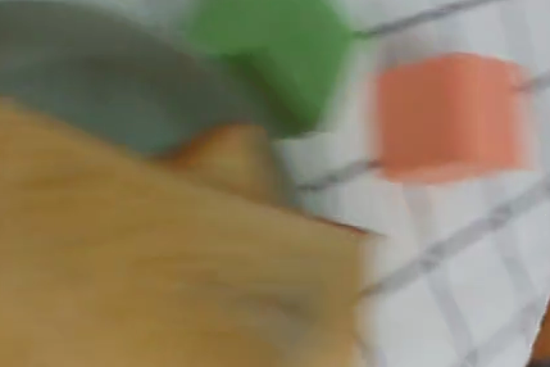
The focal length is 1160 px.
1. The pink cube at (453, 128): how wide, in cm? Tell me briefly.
The pink cube at (453, 128) is approximately 5.2 cm in width.
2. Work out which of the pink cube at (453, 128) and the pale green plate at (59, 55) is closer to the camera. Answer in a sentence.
Checking the pink cube at (453, 128) against the pale green plate at (59, 55), the one with less depth is the pale green plate.
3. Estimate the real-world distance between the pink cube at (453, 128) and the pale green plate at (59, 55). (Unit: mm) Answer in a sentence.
The distance from the pink cube at (453, 128) to the pale green plate at (59, 55) is 149 mm.
